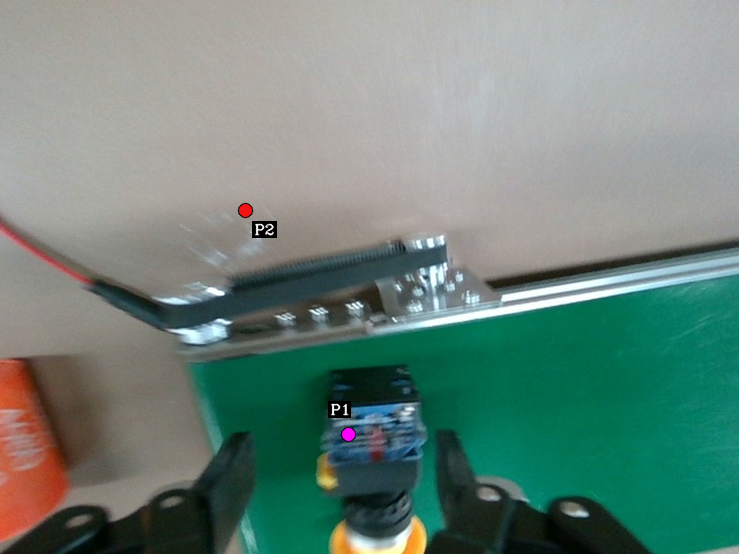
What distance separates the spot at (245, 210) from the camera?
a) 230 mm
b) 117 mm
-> a) 230 mm
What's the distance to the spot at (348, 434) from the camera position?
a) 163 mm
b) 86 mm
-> a) 163 mm
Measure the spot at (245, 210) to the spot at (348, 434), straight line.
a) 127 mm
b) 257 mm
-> a) 127 mm
